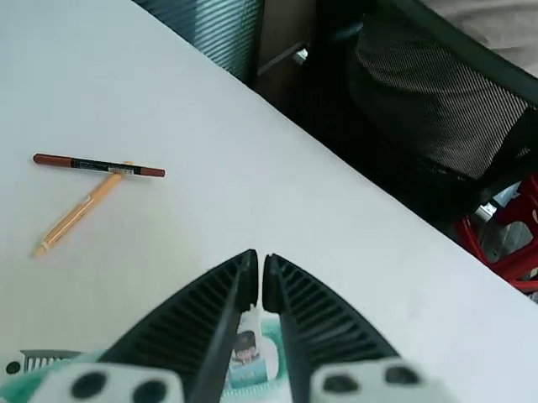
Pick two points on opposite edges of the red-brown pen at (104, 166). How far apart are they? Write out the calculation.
True span ≈ 13.3 cm
Opposite edges: (33, 158), (164, 174)
Apparent span = √((164 - 33)² + (174 - 158)²) = 132 px
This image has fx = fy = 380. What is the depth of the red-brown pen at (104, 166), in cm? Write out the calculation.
Distance = focal length × true span / apparent span = 380 × 13.3 / 132 = 38.3 cm
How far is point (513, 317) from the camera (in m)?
0.469
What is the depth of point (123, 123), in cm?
45.7
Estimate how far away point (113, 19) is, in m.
0.532
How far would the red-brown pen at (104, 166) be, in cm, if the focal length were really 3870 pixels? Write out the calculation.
Distance = focal length × true span / apparent span = 3870 × 13.3 / 132 = 389.9 cm
